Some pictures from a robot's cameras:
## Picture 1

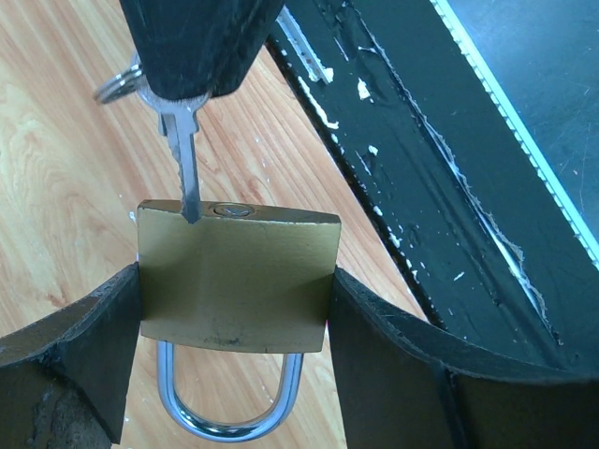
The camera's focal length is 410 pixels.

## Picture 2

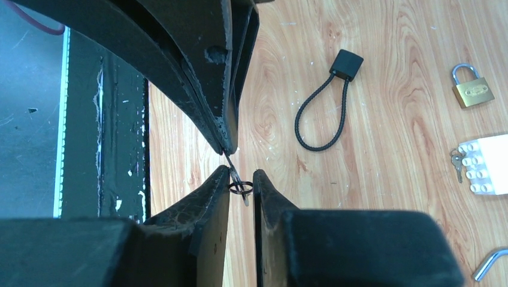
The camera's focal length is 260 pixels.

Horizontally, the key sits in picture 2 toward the right.
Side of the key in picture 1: left.
